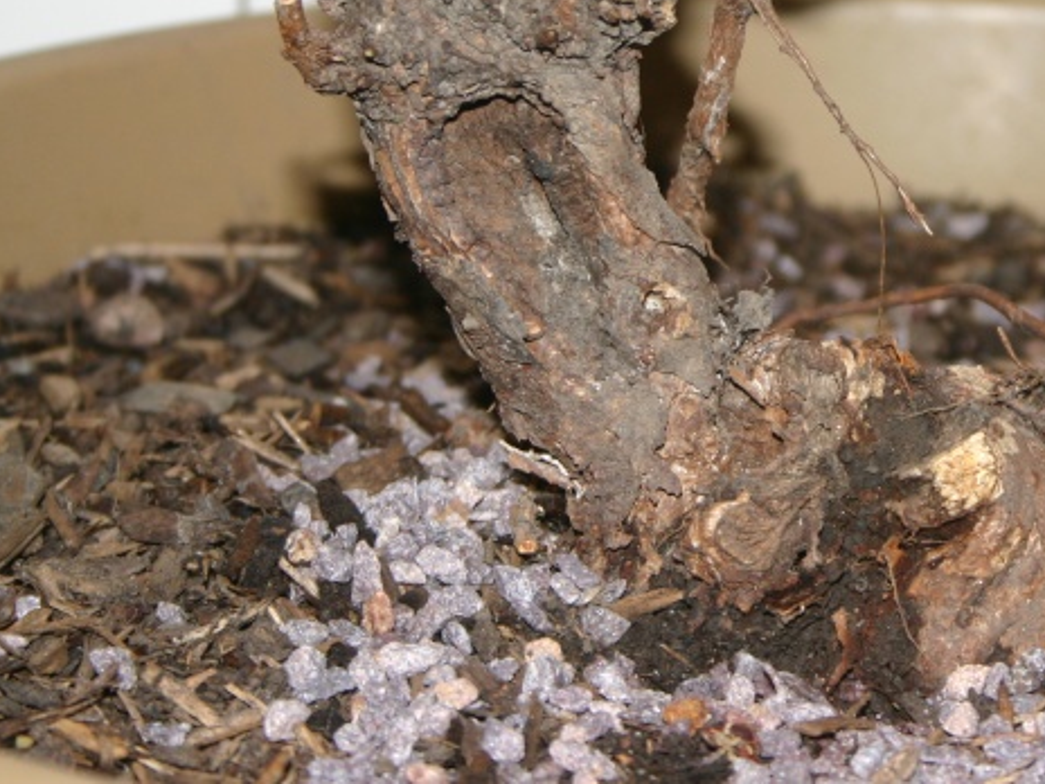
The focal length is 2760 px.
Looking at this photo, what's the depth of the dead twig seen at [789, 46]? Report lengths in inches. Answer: about 16.9 inches
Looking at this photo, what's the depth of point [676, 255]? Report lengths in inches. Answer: about 16.7 inches
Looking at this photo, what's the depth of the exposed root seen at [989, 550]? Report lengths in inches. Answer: about 16.6 inches
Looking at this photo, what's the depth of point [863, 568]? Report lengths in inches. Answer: about 16.8 inches
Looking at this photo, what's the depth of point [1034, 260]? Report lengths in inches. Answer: about 23.4 inches
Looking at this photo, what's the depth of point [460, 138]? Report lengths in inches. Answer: about 16.4 inches
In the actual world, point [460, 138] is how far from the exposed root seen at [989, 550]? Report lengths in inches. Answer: about 4.0 inches
